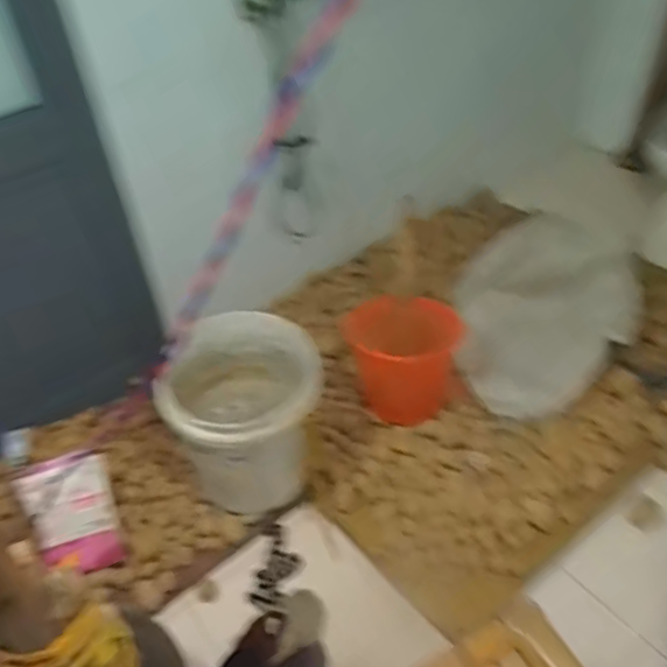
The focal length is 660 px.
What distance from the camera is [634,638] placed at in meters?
1.075

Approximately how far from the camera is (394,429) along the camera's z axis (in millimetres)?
1471

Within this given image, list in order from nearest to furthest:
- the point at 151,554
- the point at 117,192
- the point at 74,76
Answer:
the point at 74,76, the point at 151,554, the point at 117,192

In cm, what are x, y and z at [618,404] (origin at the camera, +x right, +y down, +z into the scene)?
(63.4, 15.7, 147.7)

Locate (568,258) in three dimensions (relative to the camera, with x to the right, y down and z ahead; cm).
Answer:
(54.2, -17.4, 153.3)

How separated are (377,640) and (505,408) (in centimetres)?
55.3

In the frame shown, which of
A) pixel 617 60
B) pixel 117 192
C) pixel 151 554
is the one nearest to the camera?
pixel 151 554

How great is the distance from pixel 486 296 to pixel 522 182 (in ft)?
2.013

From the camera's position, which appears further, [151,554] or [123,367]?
[123,367]

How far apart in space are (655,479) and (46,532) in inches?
48.50

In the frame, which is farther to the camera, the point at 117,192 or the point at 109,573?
the point at 117,192

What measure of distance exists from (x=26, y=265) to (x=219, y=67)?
57.2 centimetres

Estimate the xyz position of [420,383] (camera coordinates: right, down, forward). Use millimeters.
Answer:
(185, 105, 1412)

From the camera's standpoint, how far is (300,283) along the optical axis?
71.10 inches

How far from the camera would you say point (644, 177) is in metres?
2.052

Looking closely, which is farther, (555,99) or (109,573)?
(555,99)

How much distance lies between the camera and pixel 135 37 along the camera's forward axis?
1.147m

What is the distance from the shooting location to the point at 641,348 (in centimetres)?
152.7

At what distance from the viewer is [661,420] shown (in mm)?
1463

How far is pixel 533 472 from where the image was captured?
4.480ft

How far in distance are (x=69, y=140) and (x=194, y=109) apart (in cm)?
26.7

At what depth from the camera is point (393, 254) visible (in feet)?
6.211

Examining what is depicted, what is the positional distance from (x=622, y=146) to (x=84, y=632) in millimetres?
1969
